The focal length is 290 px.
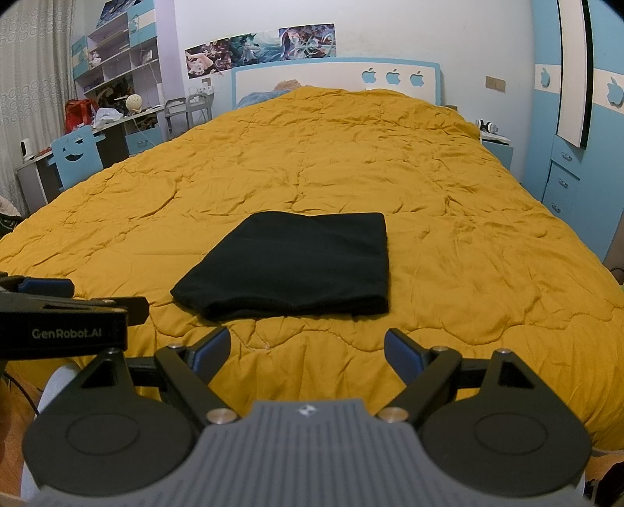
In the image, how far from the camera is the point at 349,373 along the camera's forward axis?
9.14 inches

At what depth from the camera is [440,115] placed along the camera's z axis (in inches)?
51.07

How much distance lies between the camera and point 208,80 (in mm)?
1936

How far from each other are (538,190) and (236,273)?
2237 mm

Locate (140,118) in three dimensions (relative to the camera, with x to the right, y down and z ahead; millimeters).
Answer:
(-1350, -1148, 1836)

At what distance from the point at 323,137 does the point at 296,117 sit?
0.399m

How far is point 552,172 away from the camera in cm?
138.8

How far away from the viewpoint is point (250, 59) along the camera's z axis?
1.795 meters

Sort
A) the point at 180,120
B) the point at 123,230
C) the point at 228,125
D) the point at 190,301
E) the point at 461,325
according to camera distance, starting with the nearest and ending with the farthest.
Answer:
the point at 461,325
the point at 190,301
the point at 123,230
the point at 228,125
the point at 180,120

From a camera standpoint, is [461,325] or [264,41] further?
[264,41]

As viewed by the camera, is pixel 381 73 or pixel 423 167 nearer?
pixel 423 167

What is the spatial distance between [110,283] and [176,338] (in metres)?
0.144

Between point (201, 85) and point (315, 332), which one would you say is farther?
point (201, 85)

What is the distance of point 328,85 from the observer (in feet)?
5.845

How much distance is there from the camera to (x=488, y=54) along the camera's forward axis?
1394 millimetres

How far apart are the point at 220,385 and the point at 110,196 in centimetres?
78.4

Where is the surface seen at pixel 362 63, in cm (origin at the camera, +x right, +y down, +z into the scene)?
(36.1, -137.8, 165.9)

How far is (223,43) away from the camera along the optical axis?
1729 mm

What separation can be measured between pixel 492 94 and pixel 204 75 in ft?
7.354

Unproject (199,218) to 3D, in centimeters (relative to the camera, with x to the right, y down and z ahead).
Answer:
(-21.8, -8.5, 54.4)

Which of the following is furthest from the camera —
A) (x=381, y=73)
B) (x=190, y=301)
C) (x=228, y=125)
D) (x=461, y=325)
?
(x=381, y=73)

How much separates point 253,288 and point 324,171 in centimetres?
51.8

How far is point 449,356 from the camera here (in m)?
0.083
